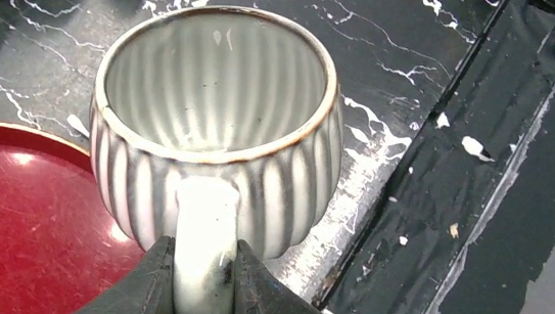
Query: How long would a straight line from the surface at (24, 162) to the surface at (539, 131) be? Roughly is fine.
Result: Around 0.38 m.
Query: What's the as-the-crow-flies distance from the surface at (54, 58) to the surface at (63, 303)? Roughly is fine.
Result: Around 0.18 m.
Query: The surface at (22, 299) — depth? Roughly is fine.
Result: Around 0.27 m.
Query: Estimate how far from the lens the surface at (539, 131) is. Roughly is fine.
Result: Around 0.37 m.
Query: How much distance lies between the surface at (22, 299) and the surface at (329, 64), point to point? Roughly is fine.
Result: Around 0.25 m.
